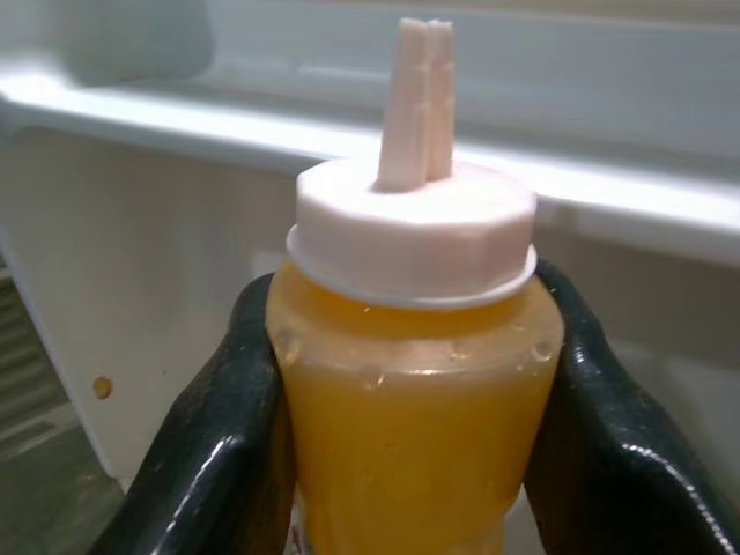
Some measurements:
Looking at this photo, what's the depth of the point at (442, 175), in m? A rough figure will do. Approx. 0.06 metres
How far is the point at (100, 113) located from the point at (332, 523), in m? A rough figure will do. Approx. 0.15 metres
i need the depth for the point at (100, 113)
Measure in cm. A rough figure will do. Approx. 16 centimetres
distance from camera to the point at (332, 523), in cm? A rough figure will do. Approx. 7 centimetres
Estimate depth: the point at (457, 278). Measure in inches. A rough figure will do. Approx. 2 inches
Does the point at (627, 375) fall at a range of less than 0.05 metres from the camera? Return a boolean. False
